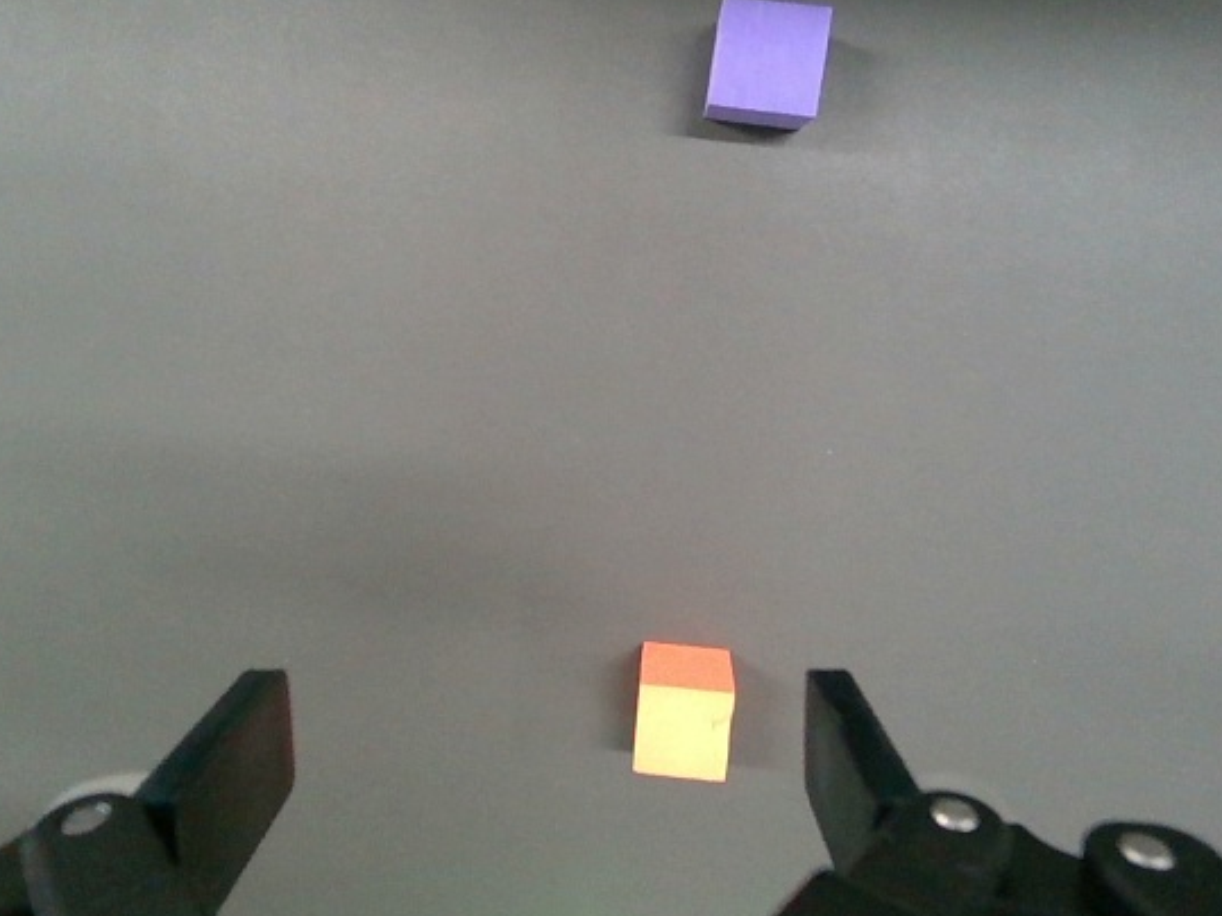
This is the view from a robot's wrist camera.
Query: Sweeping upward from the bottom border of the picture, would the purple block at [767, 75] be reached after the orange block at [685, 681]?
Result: Yes
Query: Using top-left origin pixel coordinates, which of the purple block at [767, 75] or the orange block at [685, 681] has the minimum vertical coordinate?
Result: The purple block
